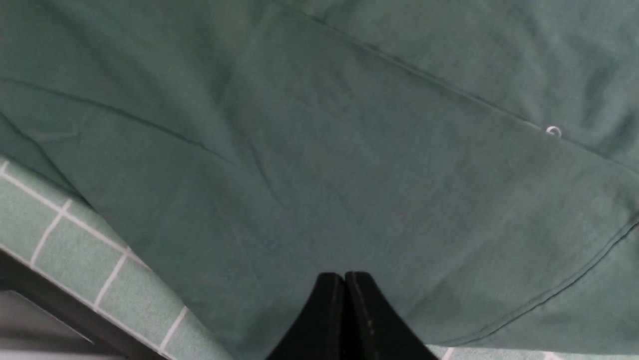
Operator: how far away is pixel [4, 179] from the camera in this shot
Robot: 282 mm
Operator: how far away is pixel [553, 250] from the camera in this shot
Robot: 261 mm
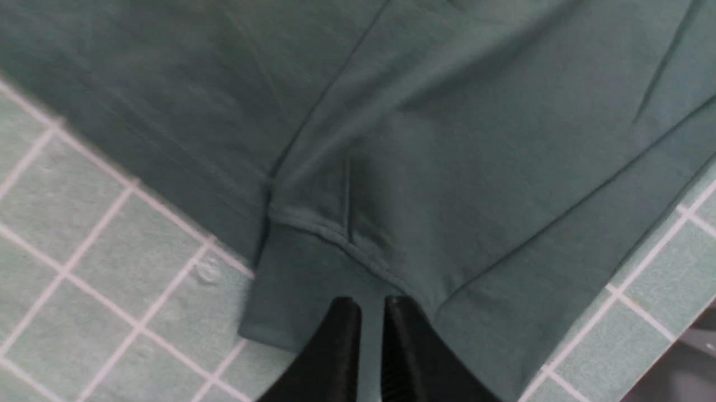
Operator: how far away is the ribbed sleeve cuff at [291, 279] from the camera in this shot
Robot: 222 mm
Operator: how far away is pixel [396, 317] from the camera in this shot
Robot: 102 mm
